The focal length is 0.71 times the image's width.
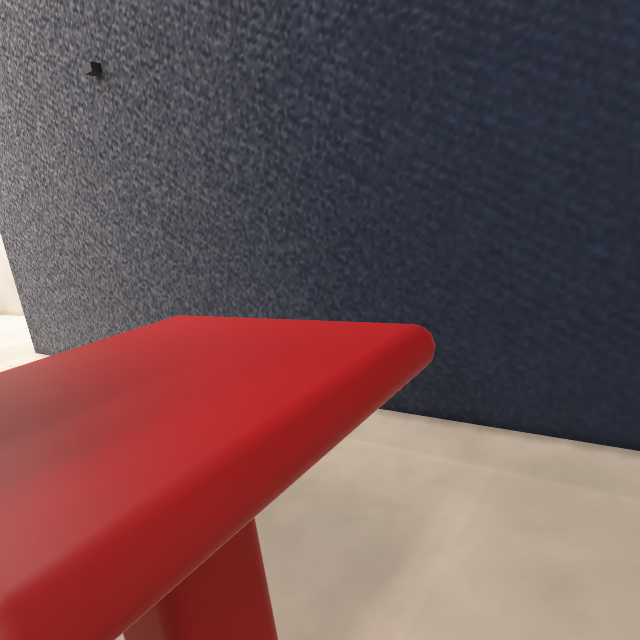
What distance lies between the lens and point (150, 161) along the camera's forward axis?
1617 millimetres

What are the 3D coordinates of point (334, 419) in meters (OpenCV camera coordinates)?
(0.008, 0.056, 0.258)

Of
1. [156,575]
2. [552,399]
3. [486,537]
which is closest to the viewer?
[156,575]

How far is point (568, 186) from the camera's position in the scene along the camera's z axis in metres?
0.914

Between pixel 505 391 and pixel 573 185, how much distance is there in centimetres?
48.0

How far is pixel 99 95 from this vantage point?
5.516 ft

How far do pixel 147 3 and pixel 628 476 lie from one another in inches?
70.63

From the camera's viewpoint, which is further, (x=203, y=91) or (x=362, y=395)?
(x=203, y=91)

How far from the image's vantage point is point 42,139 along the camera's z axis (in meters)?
1.984

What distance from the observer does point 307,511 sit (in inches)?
36.27

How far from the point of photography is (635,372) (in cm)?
93.3

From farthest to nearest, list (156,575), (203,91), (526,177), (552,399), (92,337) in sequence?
(92,337)
(203,91)
(552,399)
(526,177)
(156,575)

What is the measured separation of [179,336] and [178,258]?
1.307 m

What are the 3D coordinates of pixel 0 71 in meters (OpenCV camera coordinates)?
(-1.411, -1.098, 2.033)

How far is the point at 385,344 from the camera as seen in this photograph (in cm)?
33.5

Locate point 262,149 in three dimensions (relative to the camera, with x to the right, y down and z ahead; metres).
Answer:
(-0.165, -0.490, 1.322)

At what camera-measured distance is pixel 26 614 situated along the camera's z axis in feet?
0.453

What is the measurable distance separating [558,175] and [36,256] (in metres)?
2.353

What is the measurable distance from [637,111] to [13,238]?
268.4 cm

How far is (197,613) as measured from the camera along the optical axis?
33.4cm

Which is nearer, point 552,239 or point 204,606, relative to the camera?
point 204,606

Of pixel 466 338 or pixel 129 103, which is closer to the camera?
pixel 466 338

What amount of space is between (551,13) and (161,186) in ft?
4.109
